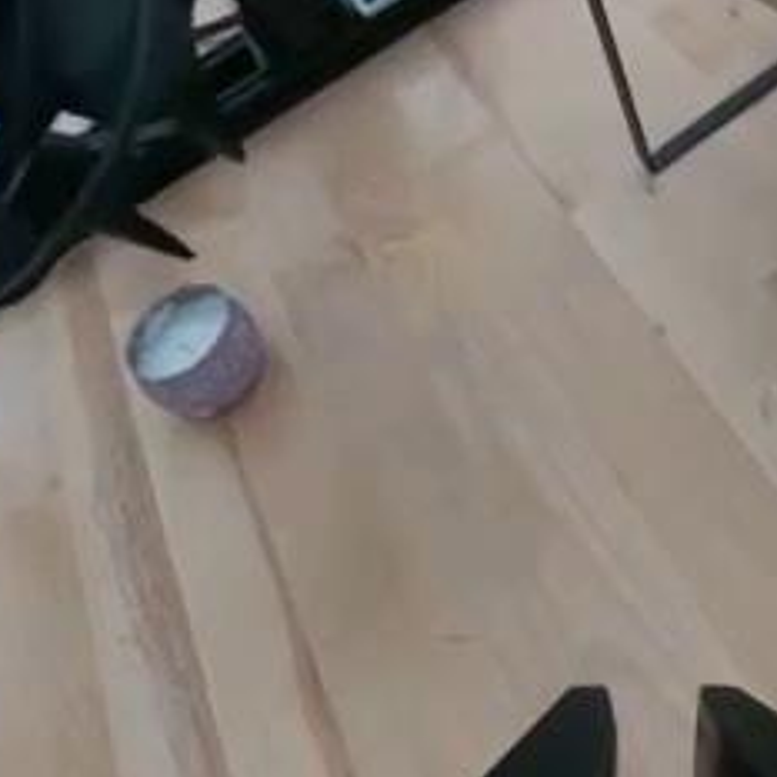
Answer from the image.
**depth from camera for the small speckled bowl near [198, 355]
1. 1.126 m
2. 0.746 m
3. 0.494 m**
3

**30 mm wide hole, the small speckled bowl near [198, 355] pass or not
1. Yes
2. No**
2

